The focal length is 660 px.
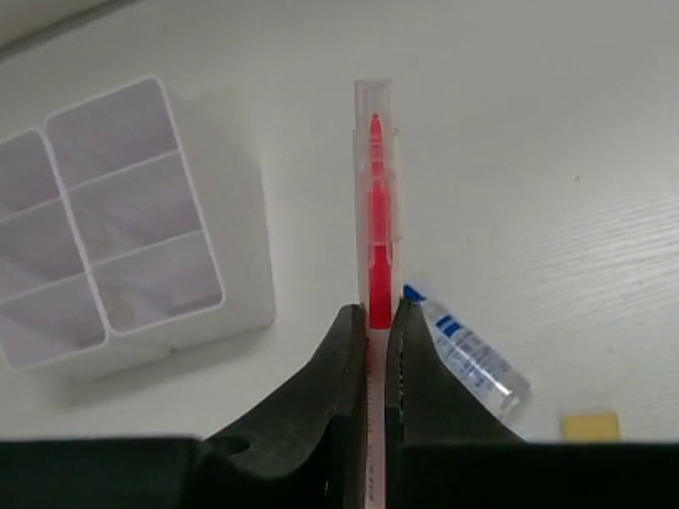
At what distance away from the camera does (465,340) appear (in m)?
0.412

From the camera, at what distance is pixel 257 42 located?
1.955ft

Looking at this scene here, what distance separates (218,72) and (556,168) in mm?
323

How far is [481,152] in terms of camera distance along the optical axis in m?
0.472

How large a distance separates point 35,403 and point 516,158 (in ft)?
1.451

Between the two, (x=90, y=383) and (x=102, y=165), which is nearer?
(x=102, y=165)

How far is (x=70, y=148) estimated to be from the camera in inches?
18.89

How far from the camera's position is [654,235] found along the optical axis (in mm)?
404

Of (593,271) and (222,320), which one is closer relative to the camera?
(593,271)

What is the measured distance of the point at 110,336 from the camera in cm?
47.2

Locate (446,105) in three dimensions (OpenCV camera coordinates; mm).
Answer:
(82, -114, 496)

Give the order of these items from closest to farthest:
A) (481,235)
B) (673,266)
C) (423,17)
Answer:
(673,266) → (481,235) → (423,17)

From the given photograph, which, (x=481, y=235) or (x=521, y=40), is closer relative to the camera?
(x=481, y=235)

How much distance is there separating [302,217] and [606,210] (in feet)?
0.752

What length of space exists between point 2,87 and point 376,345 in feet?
2.415

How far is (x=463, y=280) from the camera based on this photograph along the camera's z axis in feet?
1.480

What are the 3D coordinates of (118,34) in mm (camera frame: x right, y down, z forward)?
(-220, -222, 677)

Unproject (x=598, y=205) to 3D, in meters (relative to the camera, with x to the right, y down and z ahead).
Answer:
(0.174, -0.033, 0.425)

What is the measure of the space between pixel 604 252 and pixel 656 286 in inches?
1.54

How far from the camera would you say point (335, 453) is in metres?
0.074

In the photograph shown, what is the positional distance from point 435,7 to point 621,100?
17.6 cm

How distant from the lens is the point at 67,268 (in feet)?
1.869

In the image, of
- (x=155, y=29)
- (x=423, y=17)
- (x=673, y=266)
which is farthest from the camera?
(x=155, y=29)
